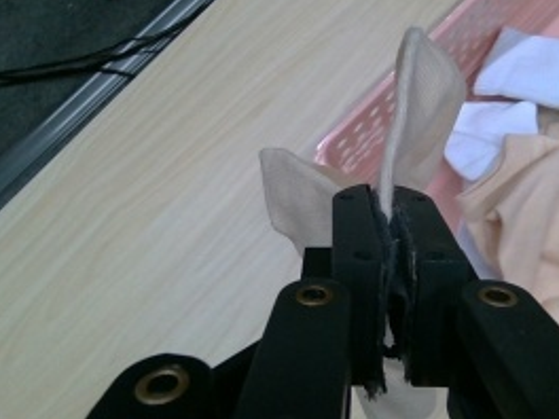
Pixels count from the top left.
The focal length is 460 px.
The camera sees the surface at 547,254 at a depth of 28.1 cm.
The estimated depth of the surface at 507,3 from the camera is 32.3 cm.
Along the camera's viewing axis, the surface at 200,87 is 42.5 cm out.
